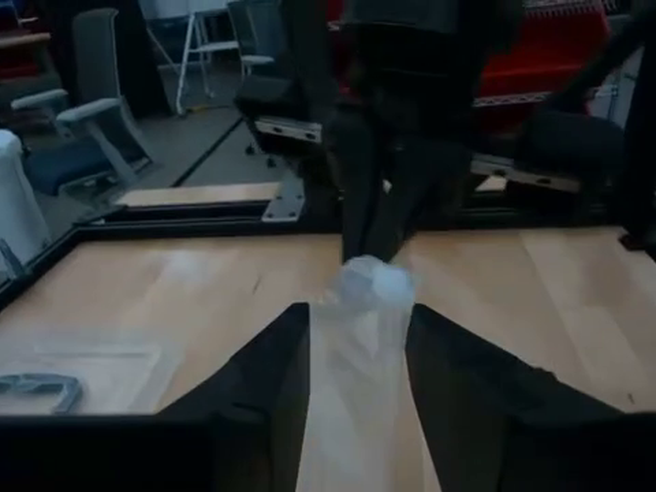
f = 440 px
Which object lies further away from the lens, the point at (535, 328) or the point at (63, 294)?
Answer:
point at (63, 294)
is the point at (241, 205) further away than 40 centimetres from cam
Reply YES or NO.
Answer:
YES
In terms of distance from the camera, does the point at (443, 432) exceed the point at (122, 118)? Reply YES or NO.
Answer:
NO
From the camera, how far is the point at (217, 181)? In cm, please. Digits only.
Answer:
294.0
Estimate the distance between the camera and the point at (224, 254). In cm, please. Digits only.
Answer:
56.7
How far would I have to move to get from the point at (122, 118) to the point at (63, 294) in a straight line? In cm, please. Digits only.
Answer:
156.5
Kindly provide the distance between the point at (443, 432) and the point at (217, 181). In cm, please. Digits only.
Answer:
299.2
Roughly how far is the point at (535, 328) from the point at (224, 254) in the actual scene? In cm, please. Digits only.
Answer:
36.6
